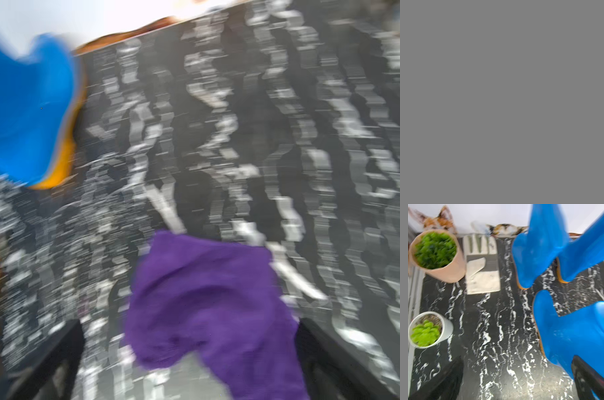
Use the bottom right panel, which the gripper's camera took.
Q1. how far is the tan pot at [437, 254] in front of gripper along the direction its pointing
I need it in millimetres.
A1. 287 mm

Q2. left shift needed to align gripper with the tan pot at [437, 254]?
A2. yes

